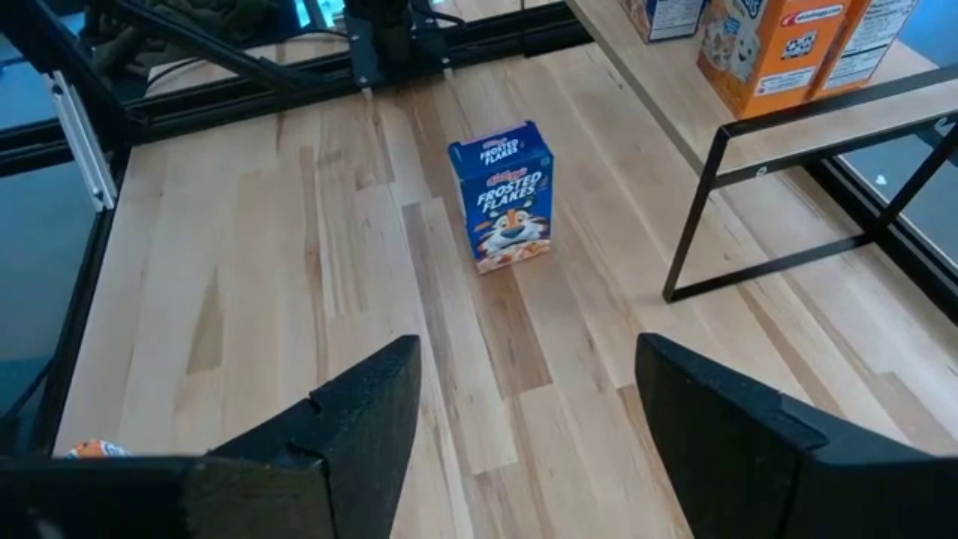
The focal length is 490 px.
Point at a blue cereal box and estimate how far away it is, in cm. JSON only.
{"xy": [503, 159], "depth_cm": 36.0}
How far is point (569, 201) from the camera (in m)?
0.496
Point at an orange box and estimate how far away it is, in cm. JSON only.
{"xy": [770, 36], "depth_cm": 27.5}
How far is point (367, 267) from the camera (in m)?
0.470
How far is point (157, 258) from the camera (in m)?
0.500
